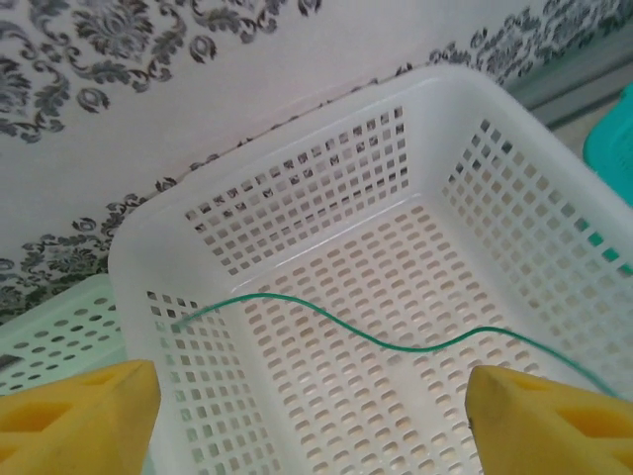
Compute the distance from the fingertips to the white basket at pixel <514, 189>. Round it.
Approximately 21 centimetres
